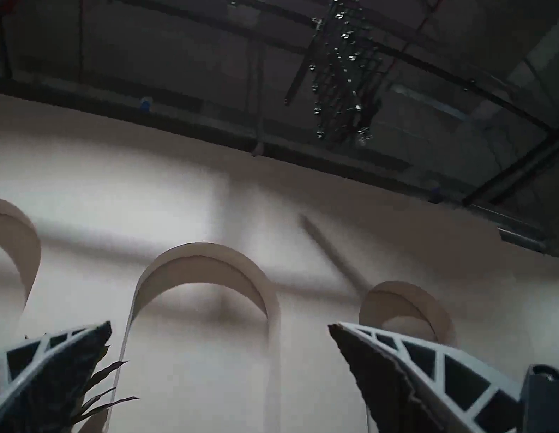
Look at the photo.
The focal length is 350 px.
Can you tell how far point (x=345, y=131) is from the camera? -> I'd say 115 cm.
Which lies at a shorter distance from the camera: point (x=278, y=90) or point (x=535, y=253)? -> Pretty sure it's point (x=278, y=90).
Give me the direct distance from point (x=280, y=408) to point (x=246, y=170). -> That's roughly 149 cm.
